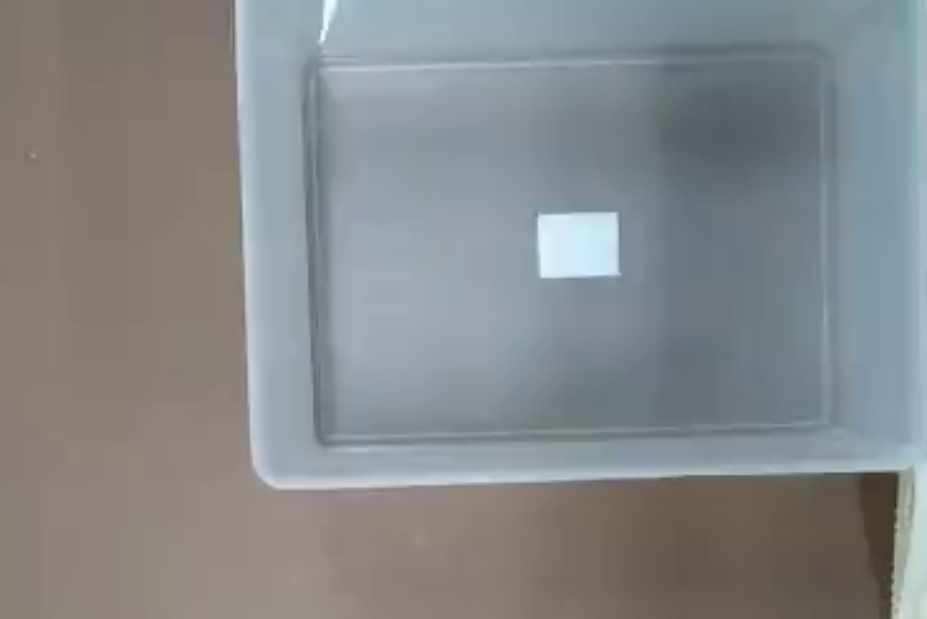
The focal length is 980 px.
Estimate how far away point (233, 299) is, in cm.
56.1
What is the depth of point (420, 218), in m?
0.560
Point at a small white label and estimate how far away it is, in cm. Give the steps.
Pixel: (577, 246)
Edges: (539, 245), (617, 245)
Apparent span = 617 − 539 = 78 px
Real span ≈ 4.5 cm
Distance from the camera = focal length × real span / apparent span = 980 × 4.5 / 78 = 56.5 cm
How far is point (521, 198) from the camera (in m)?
0.559
